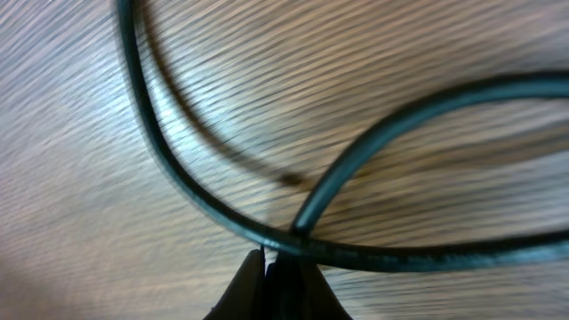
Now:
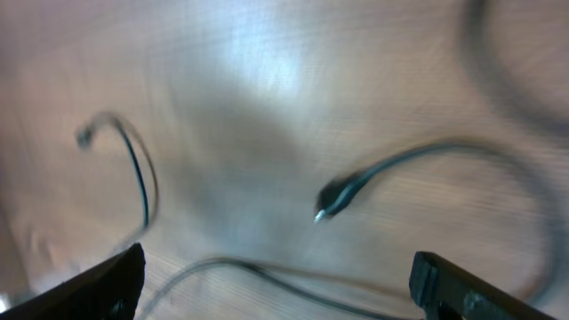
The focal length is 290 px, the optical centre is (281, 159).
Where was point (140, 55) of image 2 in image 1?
out of view
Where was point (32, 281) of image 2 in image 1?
out of view
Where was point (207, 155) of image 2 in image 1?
out of view
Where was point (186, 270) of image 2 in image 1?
out of view
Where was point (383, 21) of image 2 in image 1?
[0, 87]
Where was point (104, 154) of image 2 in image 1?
out of view
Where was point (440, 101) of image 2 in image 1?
[117, 168]
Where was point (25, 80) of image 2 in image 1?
out of view
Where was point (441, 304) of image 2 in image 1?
on the gripper
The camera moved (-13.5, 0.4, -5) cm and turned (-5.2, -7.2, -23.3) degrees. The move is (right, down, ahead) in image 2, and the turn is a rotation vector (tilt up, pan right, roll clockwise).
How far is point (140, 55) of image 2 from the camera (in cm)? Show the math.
Same point in image 1: out of view, so can't triangulate
Estimated depth ~ 28.6 cm
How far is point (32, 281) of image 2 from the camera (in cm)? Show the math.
Same point in image 1: out of view, so can't triangulate
Estimated depth ~ 70.3 cm
